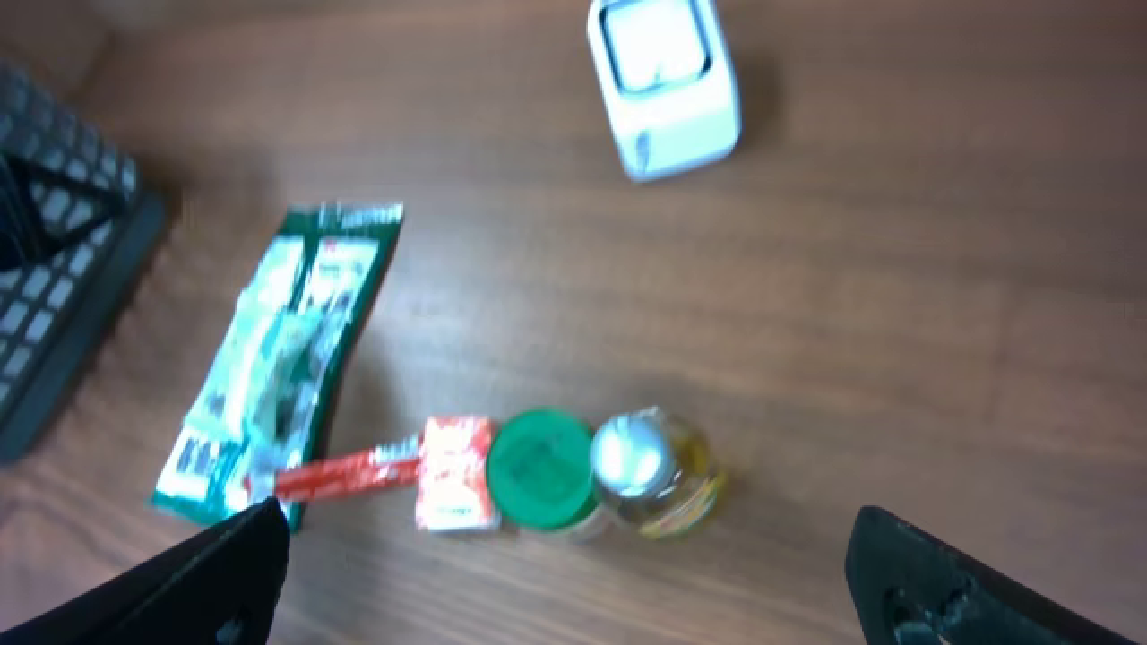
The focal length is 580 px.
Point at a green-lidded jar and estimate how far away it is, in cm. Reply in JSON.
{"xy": [540, 473], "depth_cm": 31.7}
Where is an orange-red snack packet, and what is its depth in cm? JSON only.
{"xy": [456, 504], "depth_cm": 38.4}
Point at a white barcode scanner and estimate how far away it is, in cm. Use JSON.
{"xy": [667, 79], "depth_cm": 42.3}
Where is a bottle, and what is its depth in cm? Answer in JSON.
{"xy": [658, 477], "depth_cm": 22.4}
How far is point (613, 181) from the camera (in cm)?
48.2
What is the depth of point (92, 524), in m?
0.506
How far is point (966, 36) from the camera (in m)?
0.436
